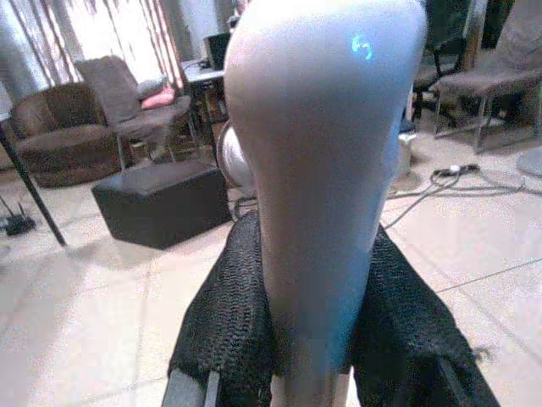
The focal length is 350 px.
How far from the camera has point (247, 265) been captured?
6.9cm

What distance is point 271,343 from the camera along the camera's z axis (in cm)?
6.2

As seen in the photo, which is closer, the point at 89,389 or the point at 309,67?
the point at 309,67

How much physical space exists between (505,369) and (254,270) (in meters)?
1.026

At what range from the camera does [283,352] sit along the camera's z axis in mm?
65

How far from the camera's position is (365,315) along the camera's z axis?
0.066 meters

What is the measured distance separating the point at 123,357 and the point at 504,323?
1082mm

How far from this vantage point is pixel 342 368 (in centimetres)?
7.2

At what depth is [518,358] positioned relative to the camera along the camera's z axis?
84.9 centimetres

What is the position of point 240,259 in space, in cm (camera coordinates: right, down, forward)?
(-0.7, 1.1, 7.0)

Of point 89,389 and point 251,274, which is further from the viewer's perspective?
point 89,389

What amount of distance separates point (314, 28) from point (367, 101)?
0.61 inches

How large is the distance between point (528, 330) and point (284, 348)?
1119 mm

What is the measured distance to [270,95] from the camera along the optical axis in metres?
0.063

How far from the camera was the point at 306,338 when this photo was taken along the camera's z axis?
62mm

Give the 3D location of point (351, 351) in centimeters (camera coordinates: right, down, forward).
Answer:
(1.6, 2.9, 6.9)

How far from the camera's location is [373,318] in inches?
2.49

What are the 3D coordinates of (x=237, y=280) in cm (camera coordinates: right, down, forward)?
(-0.7, 1.5, 6.7)

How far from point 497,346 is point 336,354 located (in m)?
1.047
